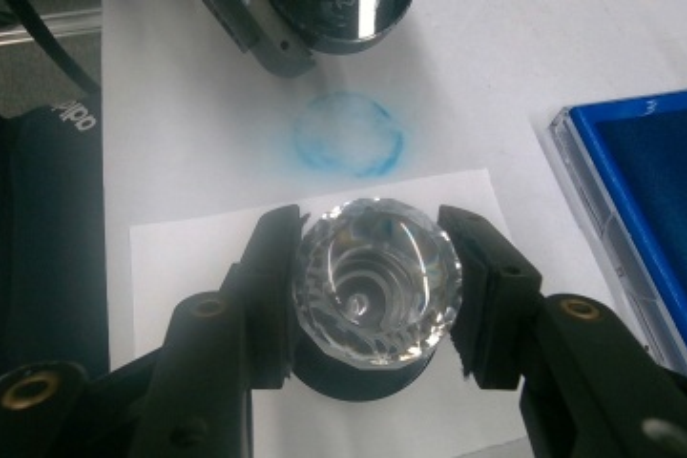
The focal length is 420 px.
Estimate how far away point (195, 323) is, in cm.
6.9
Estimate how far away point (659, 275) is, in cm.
15.0
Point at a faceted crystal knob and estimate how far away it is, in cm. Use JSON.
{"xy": [378, 271], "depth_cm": 8.6}
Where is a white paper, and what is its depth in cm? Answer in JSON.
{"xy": [443, 418], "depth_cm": 14.2}
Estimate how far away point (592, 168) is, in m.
0.169
